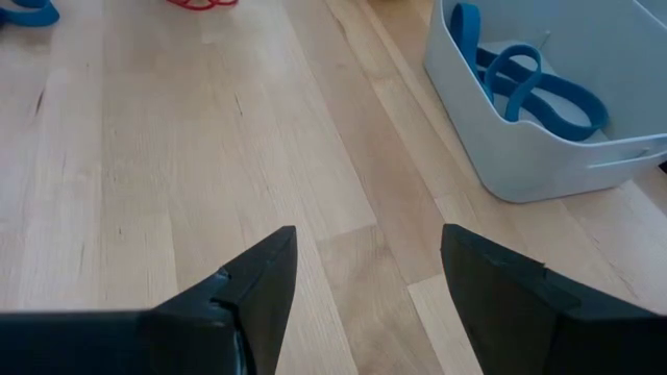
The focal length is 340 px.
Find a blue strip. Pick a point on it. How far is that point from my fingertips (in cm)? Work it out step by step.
Where the fingertips would meet: pixel (365, 244), depth ≈ 10.9 cm
Blue strip: pixel (515, 88), depth ≈ 30.2 cm
Ahead = object depth - fingertip depth = 30.2 - 10.9 = 19.3 cm
Right of the fingertips ≈ 15.3 cm
Down from the fingertips ≈ -10.7 cm
Total distance = sqrt(ahead^2 + right^2 + down^2) = sqrt(19.3^2 + 15.3^2 + (-10.7)^2) = 26.9 cm
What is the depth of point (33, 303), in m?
0.21
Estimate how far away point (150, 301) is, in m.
0.21
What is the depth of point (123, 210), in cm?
24.3
